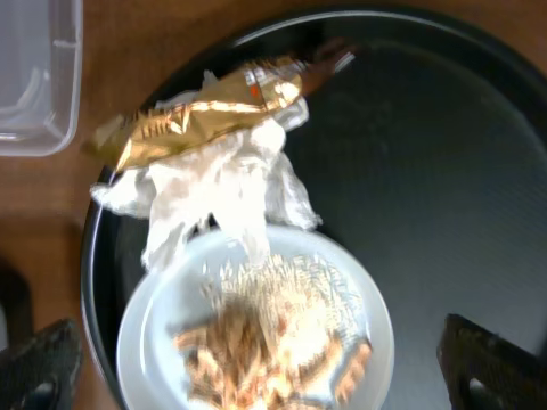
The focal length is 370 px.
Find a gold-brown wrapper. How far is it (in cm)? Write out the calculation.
Pixel: (137, 140)
Edges: (99, 155), (298, 76)
Apparent size = sqrt((298 - 99)^2 + (155 - 76)^2) = 214 px
Actual size ≈ 11.7 cm
Depth = focal length * actual size / apparent size = 370 * 11.7 / 214 = 20.2 cm
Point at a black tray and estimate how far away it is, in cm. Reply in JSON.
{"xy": [440, 153], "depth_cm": 26.0}
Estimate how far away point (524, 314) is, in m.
0.281
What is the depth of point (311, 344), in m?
0.267
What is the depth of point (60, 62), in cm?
23.6
